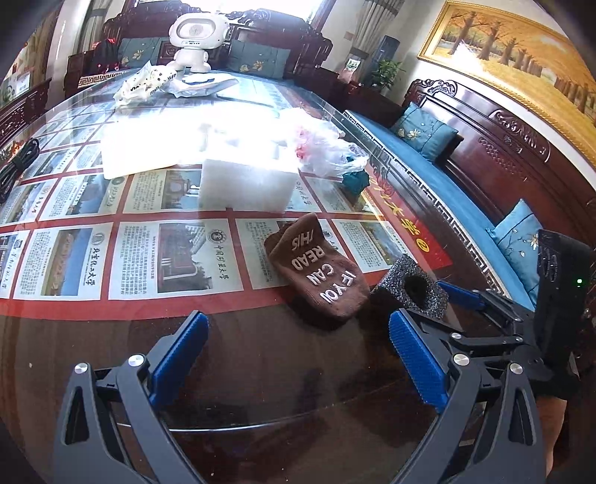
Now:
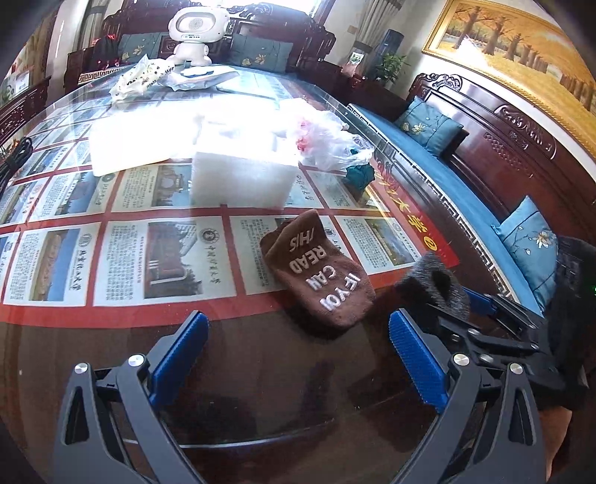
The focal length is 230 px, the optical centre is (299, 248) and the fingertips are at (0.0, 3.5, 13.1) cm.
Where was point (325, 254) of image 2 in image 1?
[323, 253]
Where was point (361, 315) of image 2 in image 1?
[357, 308]
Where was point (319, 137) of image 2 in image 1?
[316, 145]
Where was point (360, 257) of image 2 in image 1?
[356, 257]
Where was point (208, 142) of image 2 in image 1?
[215, 150]
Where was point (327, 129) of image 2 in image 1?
[324, 138]
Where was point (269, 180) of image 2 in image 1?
[271, 186]
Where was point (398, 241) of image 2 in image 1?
[392, 243]
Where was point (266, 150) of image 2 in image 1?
[268, 158]
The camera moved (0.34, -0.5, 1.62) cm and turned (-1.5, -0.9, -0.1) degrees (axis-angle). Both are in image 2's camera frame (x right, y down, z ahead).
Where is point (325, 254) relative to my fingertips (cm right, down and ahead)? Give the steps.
Same point in image 1: (323, 253)
Lens distortion: small
With the camera's turn undone = (323, 253) rotated by (1.5, 0.9, 0.1) degrees = (327, 247)
Parallax in y = 247 - 254 = -7 px, too small to triangulate
Depth ≈ 17.5 cm
Right of the camera = (x - centre x) · depth / focal length = (325 - 299) · 17.5 / 230 = 2.0 cm
Down from the camera = (y - centre y) · depth / focal length = (254 - 248) · 17.5 / 230 = 0.5 cm
From the fingertips = (right, down, depth) - fingertips = (2.0, 0.5, 17.5) - (0.0, 3.5, 13.1) = (2.0, -3.0, 4.4) cm
Between the fingers? no
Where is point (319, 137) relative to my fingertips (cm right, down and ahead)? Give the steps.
Same point in image 1: (316, 145)
Lens distortion: small
With the camera's turn undone = (316, 145) rotated by (1.5, 0.9, 0.1) degrees = (320, 138)
Parallax in x = 320 - 319 = 1 px, too small to triangulate
Depth ≈ 25.5 cm
Right of the camera ≈ 2.5 cm
Down from the camera ≈ -13.5 cm
From the fingertips = (right, down, depth) - fingertips = (2.5, -13.5, 25.5) - (0.0, 3.5, 13.1) = (2.5, -17.0, 12.4) cm
Between the fingers? no
